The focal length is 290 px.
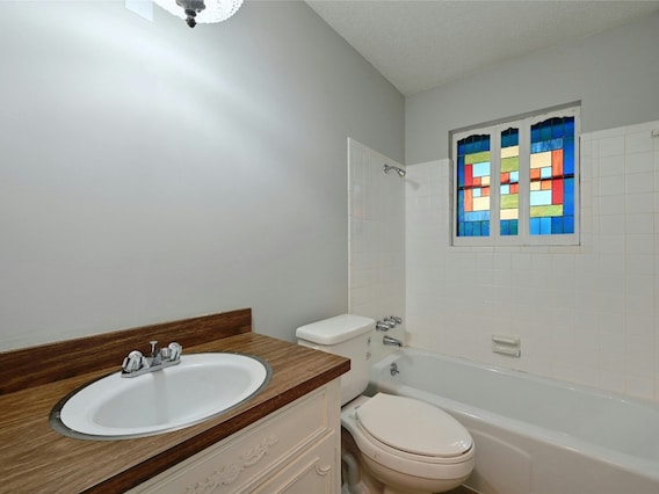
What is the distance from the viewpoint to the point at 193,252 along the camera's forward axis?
108 cm

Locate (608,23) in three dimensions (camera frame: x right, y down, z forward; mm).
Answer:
(1581, -1262, 1548)

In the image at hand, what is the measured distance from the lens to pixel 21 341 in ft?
2.51

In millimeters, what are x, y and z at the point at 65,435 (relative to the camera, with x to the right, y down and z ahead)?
(-491, 353, 565)

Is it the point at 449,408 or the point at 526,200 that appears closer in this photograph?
the point at 449,408

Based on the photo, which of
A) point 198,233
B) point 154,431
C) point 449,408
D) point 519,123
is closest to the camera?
point 154,431

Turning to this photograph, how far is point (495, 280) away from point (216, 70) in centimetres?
204

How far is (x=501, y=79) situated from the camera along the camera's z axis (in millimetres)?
1952

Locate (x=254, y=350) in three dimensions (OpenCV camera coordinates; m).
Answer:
(-0.25, 0.36, 1.00)

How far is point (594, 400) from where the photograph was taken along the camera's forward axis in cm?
157

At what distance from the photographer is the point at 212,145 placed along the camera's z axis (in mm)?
1138

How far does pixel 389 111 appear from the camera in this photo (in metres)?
2.20

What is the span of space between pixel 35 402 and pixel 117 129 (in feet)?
2.45

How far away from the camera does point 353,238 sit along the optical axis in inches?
71.1

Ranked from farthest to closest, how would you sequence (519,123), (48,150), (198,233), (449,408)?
1. (519,123)
2. (449,408)
3. (198,233)
4. (48,150)

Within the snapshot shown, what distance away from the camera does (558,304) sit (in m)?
1.74

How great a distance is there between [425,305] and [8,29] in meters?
2.41

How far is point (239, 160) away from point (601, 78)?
2.13 metres

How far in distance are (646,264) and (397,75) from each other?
195 cm

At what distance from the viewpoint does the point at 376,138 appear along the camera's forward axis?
205cm

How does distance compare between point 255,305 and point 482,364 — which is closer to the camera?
point 255,305

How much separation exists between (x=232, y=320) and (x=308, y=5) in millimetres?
1632
